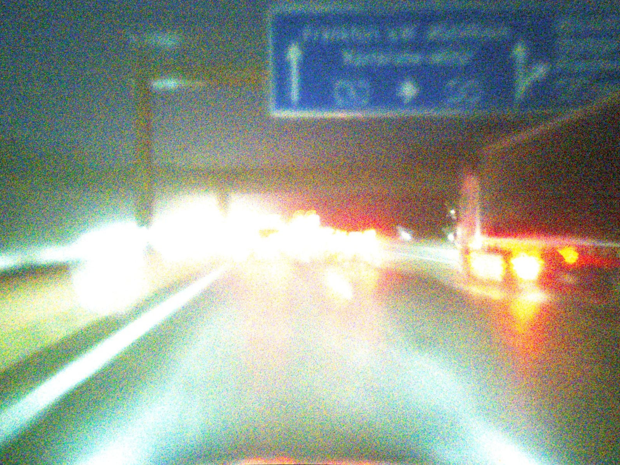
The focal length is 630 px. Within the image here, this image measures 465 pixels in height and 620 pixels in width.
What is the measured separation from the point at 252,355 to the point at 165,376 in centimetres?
142

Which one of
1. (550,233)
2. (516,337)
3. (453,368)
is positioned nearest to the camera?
(453,368)

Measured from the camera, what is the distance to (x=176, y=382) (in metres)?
6.29

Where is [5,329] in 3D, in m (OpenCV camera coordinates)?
(-3.54, 1.08, 7.18)

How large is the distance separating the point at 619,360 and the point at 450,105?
14.2 m

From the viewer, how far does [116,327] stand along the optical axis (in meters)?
9.68

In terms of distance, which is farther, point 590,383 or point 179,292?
point 179,292

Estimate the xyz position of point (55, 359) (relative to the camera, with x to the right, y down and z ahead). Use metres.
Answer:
(-2.99, 1.42, 7.26)

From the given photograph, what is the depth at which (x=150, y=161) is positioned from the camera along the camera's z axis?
20.6m

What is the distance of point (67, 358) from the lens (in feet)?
23.8

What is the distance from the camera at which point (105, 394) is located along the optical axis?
5.69 meters

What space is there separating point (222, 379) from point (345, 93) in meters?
15.5

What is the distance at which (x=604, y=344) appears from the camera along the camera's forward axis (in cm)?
869

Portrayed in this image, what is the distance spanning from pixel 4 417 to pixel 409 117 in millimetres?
17485

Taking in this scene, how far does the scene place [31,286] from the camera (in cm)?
817

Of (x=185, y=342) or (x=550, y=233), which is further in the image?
(x=550, y=233)

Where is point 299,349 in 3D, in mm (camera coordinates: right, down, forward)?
(-132, 1427, 8027)

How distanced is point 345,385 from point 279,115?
50.2ft

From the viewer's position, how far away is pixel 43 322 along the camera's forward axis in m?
8.30

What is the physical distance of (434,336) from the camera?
9196 millimetres

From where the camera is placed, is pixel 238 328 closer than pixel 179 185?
Yes

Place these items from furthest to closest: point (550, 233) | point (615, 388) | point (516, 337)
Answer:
point (550, 233) → point (516, 337) → point (615, 388)

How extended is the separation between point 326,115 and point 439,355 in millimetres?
15811
